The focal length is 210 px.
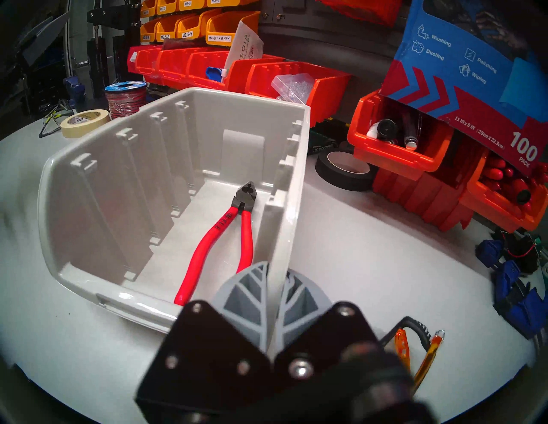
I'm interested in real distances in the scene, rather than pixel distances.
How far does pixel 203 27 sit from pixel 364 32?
1.065 ft

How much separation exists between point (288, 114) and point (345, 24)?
0.26 metres

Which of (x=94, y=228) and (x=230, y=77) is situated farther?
(x=230, y=77)

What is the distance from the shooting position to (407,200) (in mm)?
313

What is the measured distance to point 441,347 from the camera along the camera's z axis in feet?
0.53

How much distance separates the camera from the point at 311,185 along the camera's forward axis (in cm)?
33.9

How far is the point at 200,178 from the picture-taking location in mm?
276

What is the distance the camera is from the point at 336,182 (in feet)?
1.12

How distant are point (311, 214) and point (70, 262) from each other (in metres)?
0.26

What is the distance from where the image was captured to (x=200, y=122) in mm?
250

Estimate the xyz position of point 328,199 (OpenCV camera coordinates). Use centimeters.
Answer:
(8.8, -1.5, 31.5)

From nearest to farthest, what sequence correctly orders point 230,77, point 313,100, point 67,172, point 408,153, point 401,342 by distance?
point 67,172
point 401,342
point 408,153
point 313,100
point 230,77

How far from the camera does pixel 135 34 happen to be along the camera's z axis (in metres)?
0.44

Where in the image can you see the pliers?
(210, 239)

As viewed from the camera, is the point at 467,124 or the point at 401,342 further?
the point at 467,124

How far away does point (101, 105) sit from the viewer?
49.6 centimetres

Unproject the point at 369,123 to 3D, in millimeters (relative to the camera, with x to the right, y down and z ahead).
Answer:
(119, -103, 237)

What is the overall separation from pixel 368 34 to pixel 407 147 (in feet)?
0.80
